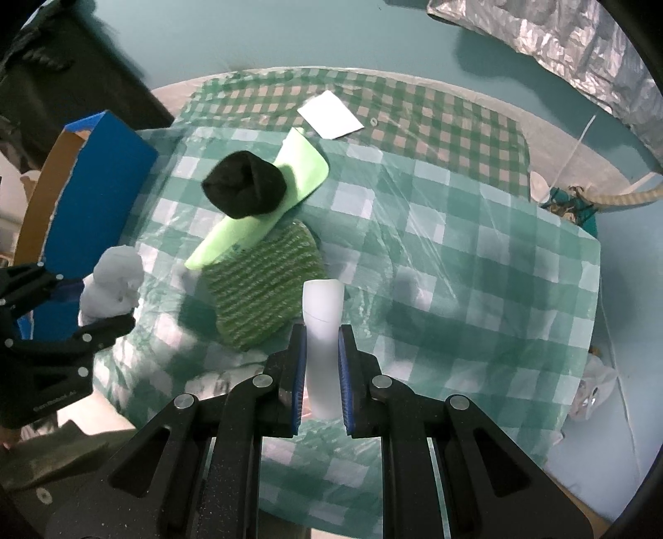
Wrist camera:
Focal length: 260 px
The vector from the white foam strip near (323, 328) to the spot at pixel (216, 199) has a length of 0.135 m.
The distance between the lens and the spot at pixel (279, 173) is 0.204 m.
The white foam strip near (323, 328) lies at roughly 0.113 m from the camera.
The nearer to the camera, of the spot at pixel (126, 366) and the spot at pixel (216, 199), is the spot at pixel (216, 199).
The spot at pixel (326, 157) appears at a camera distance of 0.228 m.
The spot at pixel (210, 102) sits 0.705 m from the camera.
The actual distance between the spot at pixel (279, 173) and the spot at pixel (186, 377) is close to 0.210 m.
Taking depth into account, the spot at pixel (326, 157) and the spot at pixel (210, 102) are 0.788 m apart.
